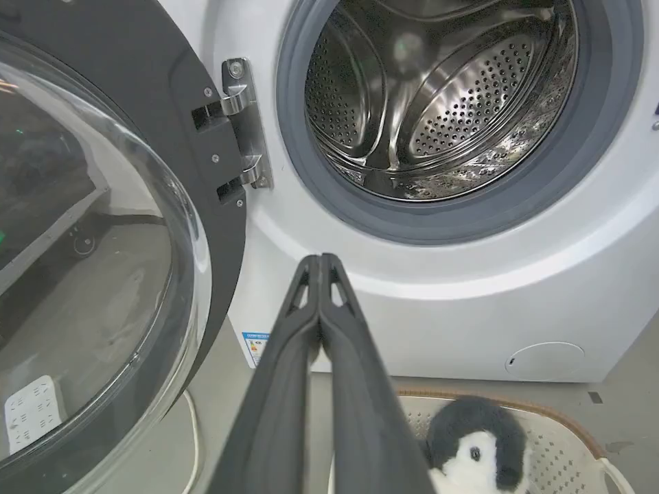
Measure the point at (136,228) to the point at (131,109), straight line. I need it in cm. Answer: 9.2 centimeters
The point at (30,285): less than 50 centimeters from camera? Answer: yep
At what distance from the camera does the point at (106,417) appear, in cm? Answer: 29.3 centimeters
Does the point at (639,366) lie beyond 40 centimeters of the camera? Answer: yep
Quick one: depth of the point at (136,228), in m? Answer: 0.272 meters
